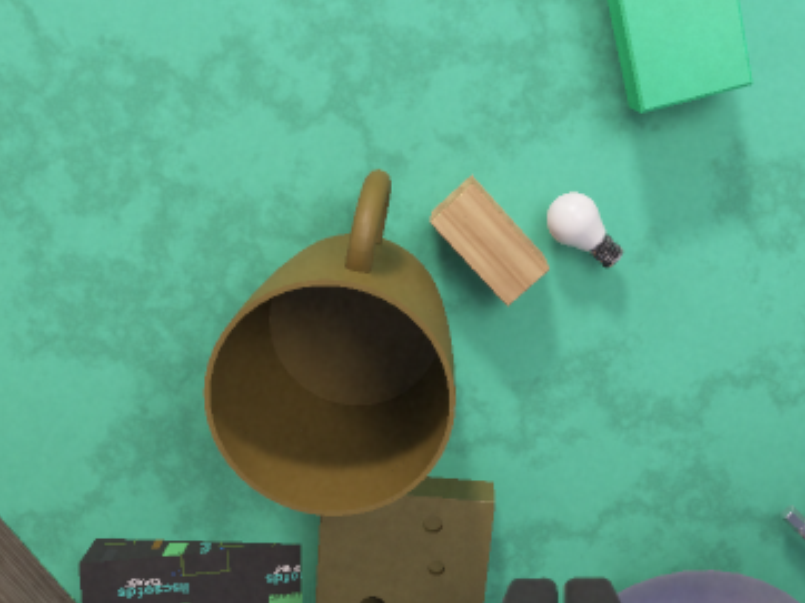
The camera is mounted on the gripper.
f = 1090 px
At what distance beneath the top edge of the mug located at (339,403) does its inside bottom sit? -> about 10.5 centimeters
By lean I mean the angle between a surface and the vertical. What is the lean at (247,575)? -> about 75°
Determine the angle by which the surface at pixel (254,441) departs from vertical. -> about 1°
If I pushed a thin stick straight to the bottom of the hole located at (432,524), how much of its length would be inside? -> about 0.4 centimeters
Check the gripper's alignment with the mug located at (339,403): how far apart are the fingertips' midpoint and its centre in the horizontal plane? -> about 8.4 centimeters
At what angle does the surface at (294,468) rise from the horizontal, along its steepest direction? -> about 89°
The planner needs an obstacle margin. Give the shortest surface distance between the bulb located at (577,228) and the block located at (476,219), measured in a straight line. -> about 0.9 centimeters
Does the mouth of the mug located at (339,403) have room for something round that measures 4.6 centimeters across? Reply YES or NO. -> YES
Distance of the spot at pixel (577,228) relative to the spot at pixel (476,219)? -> about 4.3 centimeters
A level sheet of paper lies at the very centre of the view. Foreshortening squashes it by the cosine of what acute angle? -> about 14°
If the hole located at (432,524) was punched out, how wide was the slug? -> about 0.9 centimeters
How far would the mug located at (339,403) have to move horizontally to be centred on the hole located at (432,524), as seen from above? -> about 9.7 centimeters
